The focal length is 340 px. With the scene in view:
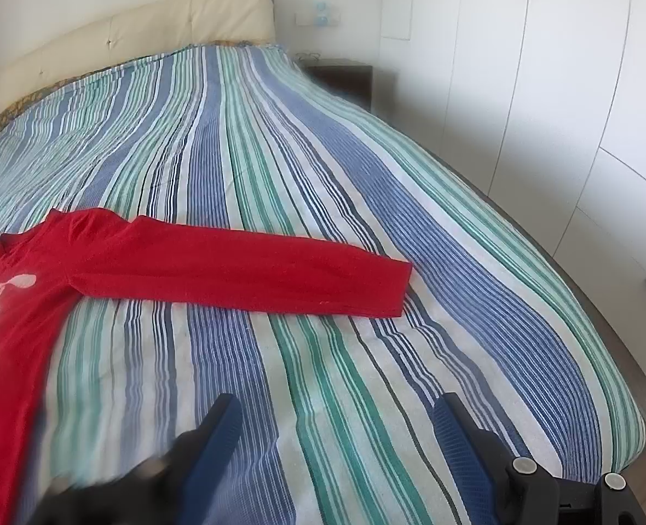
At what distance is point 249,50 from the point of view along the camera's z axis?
1.34m

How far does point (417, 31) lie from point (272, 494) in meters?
1.87

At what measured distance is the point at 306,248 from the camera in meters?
0.33

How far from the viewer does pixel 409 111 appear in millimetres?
1657

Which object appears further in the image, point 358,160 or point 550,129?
point 550,129

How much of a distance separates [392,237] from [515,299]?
0.14 meters

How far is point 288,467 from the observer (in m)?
0.16

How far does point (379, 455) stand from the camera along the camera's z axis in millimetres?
161

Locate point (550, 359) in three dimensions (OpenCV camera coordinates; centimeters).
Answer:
(16.0, 6.2, 19.2)

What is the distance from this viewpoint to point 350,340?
25.0 centimetres

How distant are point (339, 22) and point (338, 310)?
6.681 feet

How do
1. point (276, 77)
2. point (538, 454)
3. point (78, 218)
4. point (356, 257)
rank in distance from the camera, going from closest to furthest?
point (538, 454), point (356, 257), point (78, 218), point (276, 77)

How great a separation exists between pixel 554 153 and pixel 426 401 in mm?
1051

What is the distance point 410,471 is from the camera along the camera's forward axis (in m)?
0.15

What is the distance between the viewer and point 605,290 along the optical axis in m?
0.74

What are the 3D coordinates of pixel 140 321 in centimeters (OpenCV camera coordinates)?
(-16.4, 4.8, 26.8)

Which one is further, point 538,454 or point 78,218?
point 78,218

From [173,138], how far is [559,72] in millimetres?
1096

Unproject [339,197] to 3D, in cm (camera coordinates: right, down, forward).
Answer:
(1.9, -7.6, 39.4)

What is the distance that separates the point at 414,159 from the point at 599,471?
0.40 meters

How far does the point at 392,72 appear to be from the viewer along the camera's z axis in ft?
5.63

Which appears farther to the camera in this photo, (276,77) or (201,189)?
(276,77)

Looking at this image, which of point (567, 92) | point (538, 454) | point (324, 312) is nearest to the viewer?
point (538, 454)
